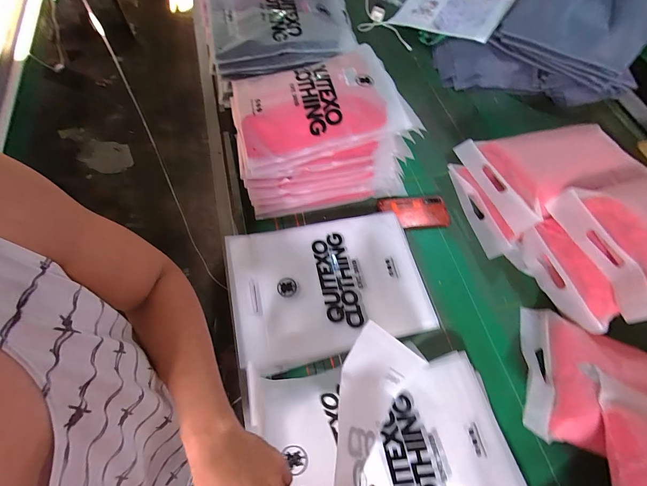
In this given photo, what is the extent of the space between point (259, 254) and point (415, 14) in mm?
948

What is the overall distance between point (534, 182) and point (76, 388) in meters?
0.749

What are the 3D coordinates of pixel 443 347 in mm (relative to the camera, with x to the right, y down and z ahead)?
(229, 199, 582)

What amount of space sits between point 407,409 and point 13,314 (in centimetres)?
51.5

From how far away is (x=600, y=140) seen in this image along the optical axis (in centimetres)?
62.8

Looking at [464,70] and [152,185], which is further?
[152,185]

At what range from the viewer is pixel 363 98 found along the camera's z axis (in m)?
0.589

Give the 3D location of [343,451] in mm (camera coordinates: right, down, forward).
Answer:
(24, 256, 375)

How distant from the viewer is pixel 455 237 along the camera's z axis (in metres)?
0.708

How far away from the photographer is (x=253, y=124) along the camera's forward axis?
585mm

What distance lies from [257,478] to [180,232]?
1.612 meters

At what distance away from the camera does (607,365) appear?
1.693 feet

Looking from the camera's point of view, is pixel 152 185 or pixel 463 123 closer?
pixel 463 123

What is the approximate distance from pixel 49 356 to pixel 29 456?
0.061 metres

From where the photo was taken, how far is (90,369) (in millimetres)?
247

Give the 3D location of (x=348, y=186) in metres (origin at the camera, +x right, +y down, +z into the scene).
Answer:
(0.056, -0.125, 0.675)

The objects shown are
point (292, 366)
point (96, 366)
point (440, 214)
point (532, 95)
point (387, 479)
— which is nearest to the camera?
point (96, 366)

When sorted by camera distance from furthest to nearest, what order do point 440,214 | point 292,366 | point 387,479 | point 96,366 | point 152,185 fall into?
point 152,185 > point 440,214 > point 292,366 > point 387,479 > point 96,366

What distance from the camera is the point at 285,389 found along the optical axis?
1.638 feet

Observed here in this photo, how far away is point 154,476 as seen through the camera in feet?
1.226

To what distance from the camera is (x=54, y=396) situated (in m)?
0.216

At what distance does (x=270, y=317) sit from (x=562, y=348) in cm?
53.7

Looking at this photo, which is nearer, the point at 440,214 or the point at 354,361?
the point at 354,361
